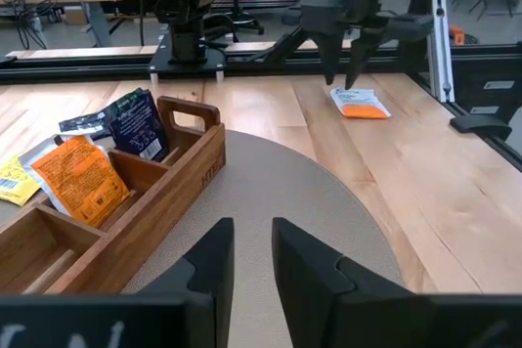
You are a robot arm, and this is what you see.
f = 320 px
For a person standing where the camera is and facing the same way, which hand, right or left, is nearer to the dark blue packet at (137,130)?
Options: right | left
left
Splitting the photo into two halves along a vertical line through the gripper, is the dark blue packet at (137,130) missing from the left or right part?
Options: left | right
right
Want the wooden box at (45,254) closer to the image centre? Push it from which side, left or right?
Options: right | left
left
